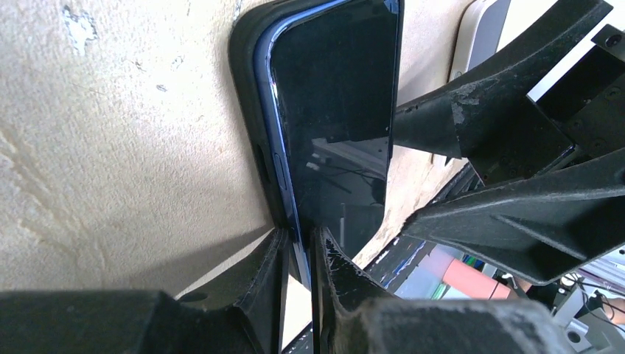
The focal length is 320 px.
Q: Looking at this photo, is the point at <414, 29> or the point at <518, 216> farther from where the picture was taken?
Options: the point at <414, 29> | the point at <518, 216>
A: the point at <414, 29>
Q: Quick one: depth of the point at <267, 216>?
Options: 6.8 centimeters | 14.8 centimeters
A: 14.8 centimeters
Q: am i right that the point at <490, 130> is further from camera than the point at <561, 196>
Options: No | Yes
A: Yes
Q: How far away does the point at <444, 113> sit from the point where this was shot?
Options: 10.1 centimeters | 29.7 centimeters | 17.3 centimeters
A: 17.3 centimeters
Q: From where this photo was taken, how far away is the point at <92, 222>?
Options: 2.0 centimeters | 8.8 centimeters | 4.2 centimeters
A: 8.8 centimeters
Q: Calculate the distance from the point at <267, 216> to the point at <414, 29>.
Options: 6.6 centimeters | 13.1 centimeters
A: 13.1 centimeters
